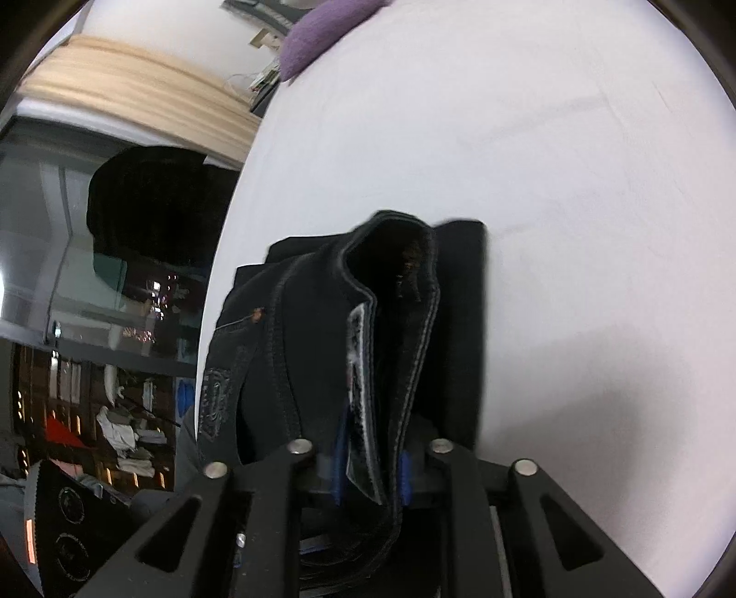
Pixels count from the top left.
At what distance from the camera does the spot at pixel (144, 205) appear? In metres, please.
The camera is separated from the spot at pixel (144, 205) by 0.835 metres.
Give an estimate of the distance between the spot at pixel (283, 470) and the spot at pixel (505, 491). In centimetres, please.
In the real scene, the spot at pixel (283, 470) and the spot at pixel (505, 491) are separated by 6.3 centimetres, point to point.
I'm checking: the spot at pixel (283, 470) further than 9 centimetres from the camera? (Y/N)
N
